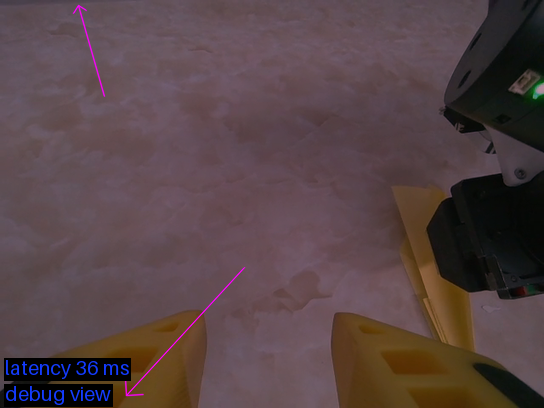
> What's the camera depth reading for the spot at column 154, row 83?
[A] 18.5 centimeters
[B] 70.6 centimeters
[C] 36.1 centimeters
[C] 36.1 centimeters
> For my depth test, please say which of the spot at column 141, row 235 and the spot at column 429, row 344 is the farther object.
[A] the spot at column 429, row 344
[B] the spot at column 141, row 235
[B] the spot at column 141, row 235
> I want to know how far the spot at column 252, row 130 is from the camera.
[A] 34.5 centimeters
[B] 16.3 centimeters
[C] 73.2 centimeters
[A] 34.5 centimeters
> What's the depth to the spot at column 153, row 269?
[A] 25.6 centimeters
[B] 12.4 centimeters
[A] 25.6 centimeters
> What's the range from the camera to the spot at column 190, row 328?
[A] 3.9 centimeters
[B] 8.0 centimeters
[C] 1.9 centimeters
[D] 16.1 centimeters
[B] 8.0 centimeters
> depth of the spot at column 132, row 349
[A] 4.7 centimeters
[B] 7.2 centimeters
[B] 7.2 centimeters
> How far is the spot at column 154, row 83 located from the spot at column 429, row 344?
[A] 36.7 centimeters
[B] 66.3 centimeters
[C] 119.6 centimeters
[A] 36.7 centimeters
